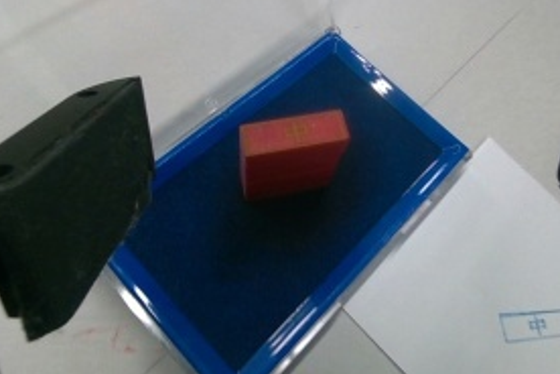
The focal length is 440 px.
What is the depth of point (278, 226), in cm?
16.2
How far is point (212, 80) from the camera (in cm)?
20.1
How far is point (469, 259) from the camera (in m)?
0.183
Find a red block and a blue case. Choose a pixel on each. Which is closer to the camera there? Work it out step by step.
Red block: at (293, 151), depth ≈ 13.4 cm
Blue case: at (404, 200), depth ≈ 17.5 cm
Depths: 13.4 < 17.5
Answer: red block
